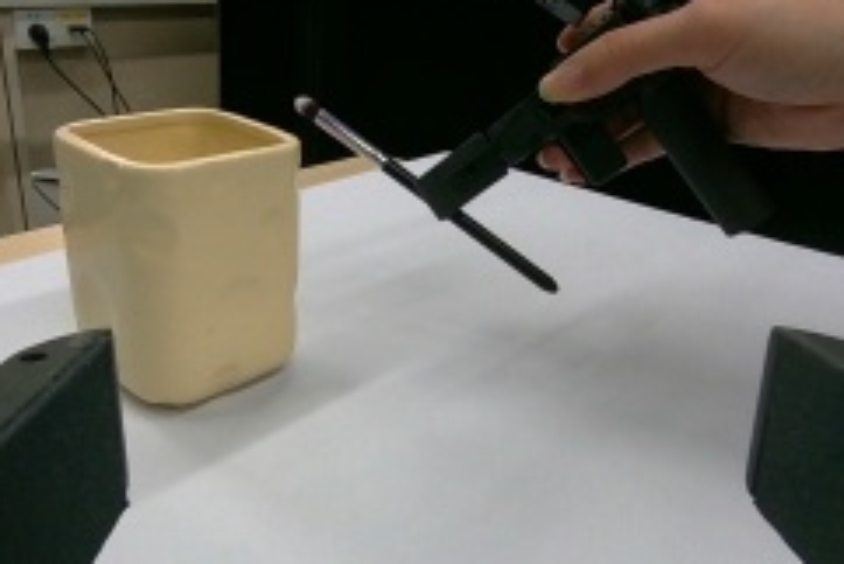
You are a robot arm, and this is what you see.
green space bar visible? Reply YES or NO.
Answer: NO
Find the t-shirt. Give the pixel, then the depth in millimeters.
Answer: not found
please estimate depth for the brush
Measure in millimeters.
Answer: ~359 millimeters
